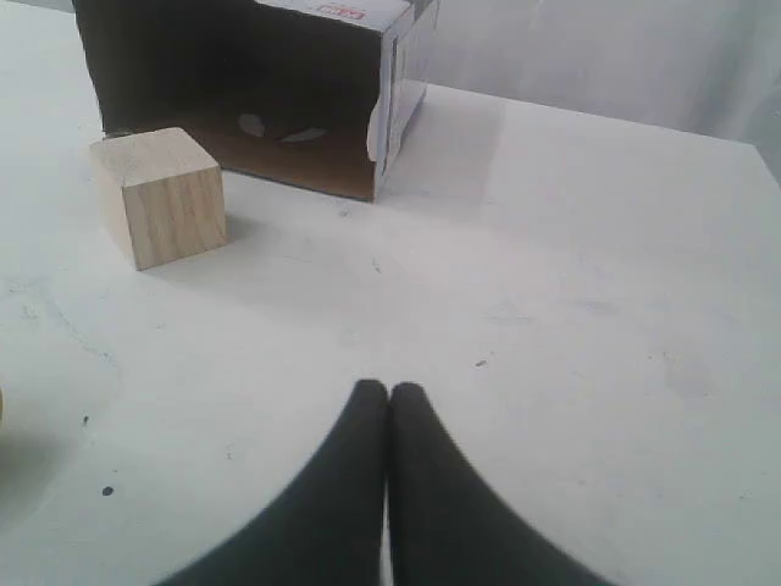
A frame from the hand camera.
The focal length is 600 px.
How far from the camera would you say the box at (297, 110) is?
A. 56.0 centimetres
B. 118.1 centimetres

A

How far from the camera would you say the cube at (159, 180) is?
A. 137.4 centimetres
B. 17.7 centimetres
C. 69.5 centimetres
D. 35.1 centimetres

D

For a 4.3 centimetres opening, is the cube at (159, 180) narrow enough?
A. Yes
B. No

B

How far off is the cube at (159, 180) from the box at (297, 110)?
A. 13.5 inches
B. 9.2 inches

B

